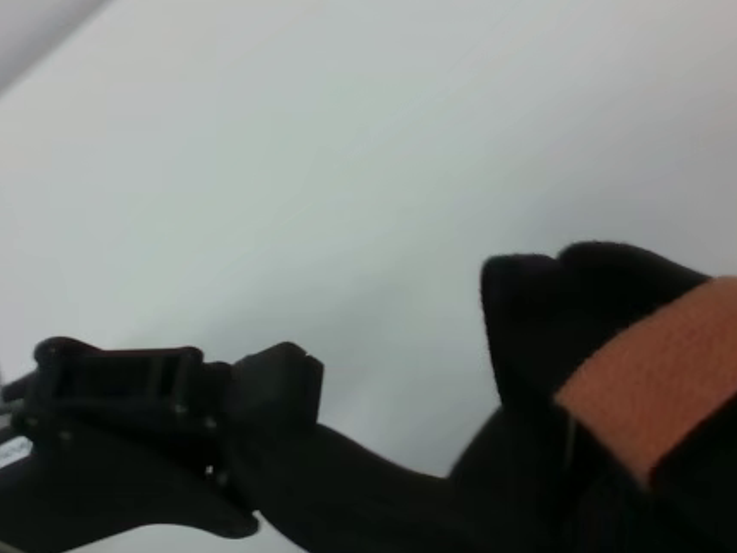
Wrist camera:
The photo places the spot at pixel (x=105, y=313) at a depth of 55.8 cm.
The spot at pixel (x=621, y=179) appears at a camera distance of 45.3 cm.
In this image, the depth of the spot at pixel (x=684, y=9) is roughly 48.2 cm.
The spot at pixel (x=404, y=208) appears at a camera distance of 49.9 cm.
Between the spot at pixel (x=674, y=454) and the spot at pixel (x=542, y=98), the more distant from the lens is the spot at pixel (x=542, y=98).
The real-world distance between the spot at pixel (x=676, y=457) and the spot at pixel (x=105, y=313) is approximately 39.5 cm.
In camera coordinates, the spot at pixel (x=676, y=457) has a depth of 22.1 cm.
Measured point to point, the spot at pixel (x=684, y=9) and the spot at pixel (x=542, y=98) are 7.4 cm apart.
